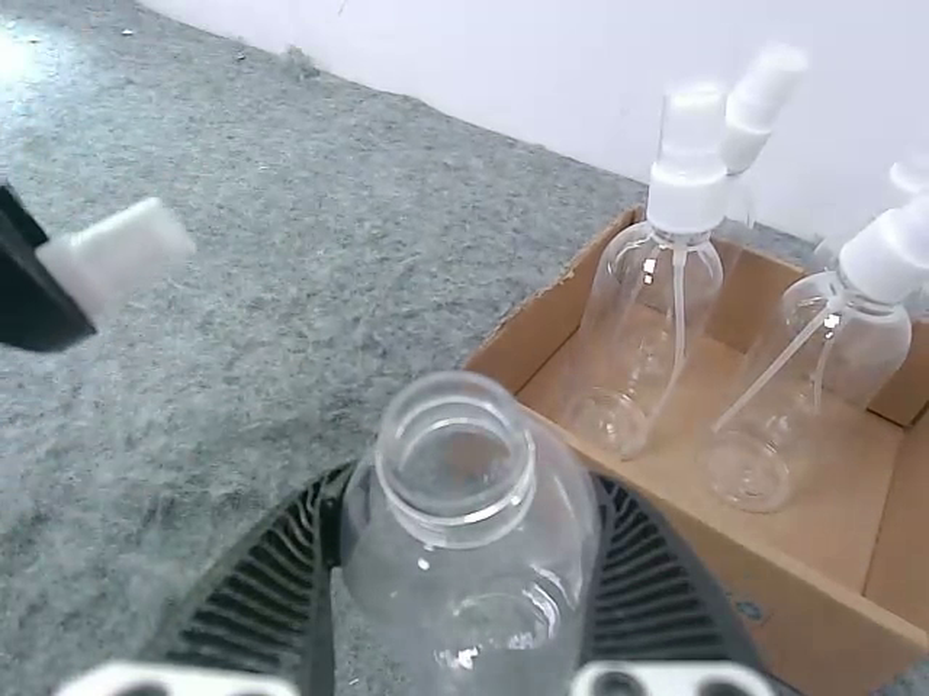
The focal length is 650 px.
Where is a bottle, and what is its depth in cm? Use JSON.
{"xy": [472, 522], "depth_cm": 10.7}
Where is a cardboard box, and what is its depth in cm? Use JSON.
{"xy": [860, 515], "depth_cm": 26.7}
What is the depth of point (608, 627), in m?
0.089
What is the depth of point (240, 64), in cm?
52.5
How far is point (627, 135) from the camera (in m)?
0.444
